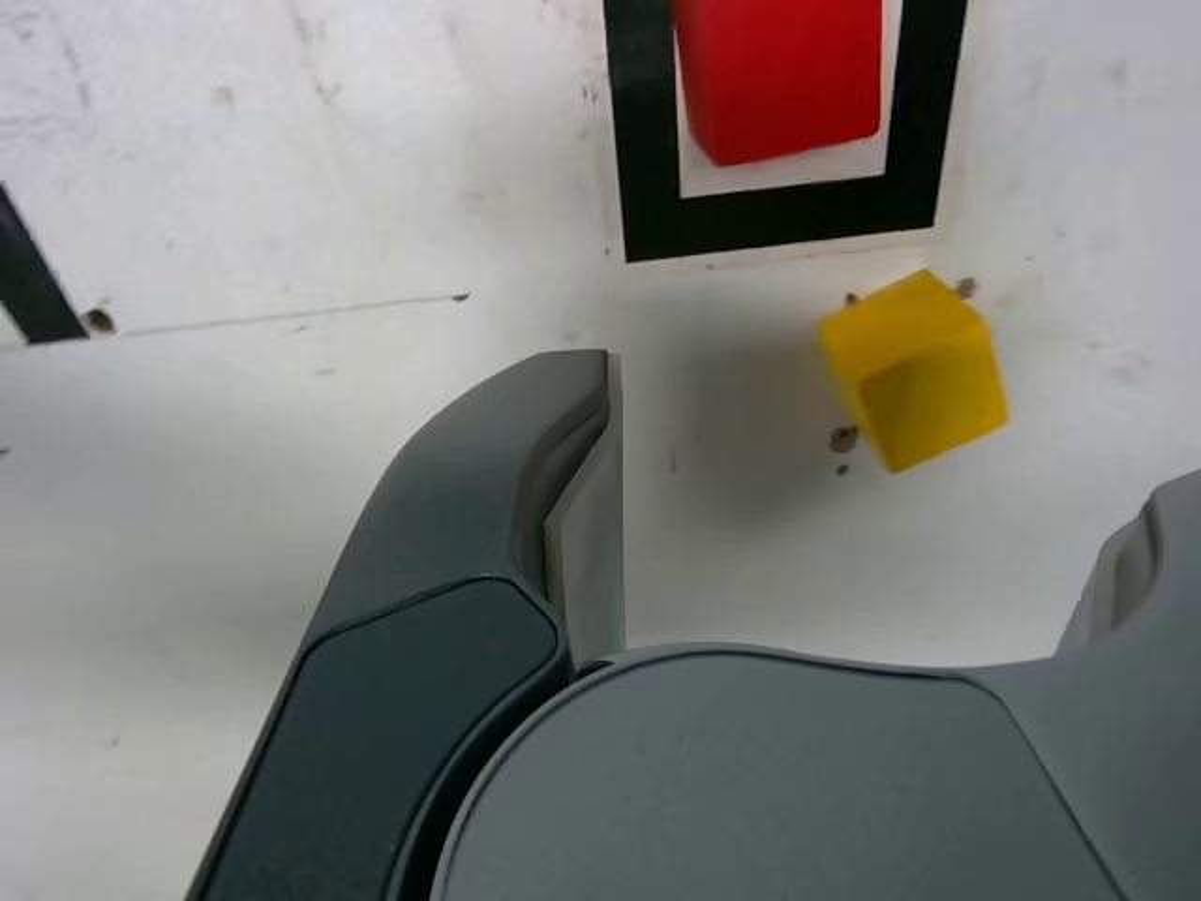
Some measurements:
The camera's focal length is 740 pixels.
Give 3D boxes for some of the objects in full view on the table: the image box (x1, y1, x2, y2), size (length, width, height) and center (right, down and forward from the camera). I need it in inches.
yellow cube: [820, 270, 1008, 473]; [1.6, 1.4, 1.9]; [3.6, -1.1, 8.9] in

